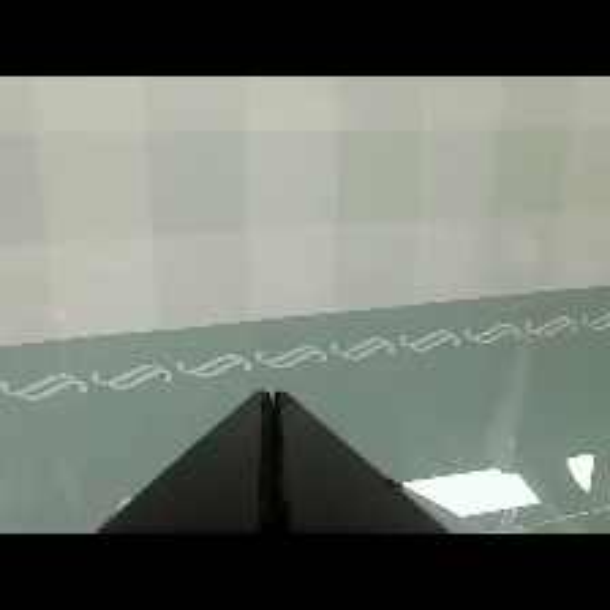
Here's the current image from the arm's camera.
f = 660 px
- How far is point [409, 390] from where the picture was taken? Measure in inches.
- 12.4 in
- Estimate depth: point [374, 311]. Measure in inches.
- 11.7 in
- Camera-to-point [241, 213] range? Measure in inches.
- 10.5 in
